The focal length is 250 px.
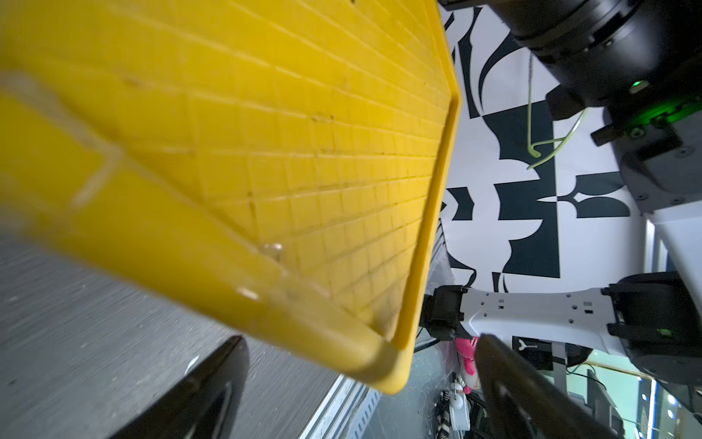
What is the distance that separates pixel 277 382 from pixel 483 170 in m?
0.630

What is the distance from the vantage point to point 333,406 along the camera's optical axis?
382 millimetres

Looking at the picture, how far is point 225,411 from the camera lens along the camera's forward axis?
8.8cm

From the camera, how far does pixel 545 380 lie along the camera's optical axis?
6.7 cm

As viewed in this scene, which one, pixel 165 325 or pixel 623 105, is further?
pixel 165 325

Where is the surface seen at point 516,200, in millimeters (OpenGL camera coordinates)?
(411, 26, -635)

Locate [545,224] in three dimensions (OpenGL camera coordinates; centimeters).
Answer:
(47.4, -3.1, -62.0)

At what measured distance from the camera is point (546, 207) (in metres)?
0.604

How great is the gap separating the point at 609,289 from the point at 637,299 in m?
0.027

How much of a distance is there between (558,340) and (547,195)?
0.378 meters

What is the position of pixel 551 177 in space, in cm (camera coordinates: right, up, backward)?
(45.5, 7.2, -57.6)

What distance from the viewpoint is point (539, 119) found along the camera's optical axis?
0.545 m

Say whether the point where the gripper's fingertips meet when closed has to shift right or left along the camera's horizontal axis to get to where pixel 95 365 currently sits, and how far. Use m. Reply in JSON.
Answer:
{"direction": "left", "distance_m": 0.195}

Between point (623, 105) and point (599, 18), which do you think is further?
point (623, 105)

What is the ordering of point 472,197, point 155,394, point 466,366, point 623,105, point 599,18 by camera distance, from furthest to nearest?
point 466,366
point 472,197
point 155,394
point 623,105
point 599,18

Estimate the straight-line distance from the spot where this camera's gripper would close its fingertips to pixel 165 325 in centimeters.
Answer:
21.3

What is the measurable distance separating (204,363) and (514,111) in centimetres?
68.8

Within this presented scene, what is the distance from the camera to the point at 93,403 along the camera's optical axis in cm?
18.0

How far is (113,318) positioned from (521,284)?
85.6cm

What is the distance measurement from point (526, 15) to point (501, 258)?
714mm

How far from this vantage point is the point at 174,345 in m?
0.220

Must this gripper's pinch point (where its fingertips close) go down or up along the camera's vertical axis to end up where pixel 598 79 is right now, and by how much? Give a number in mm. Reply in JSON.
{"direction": "up", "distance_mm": 122}

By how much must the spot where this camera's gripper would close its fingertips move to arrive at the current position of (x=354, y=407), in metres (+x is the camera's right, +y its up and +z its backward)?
(-0.006, -0.265, -0.326)

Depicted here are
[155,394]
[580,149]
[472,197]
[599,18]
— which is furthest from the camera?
[472,197]

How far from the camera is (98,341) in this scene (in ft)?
0.603

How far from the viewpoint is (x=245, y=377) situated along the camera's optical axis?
0.095 m
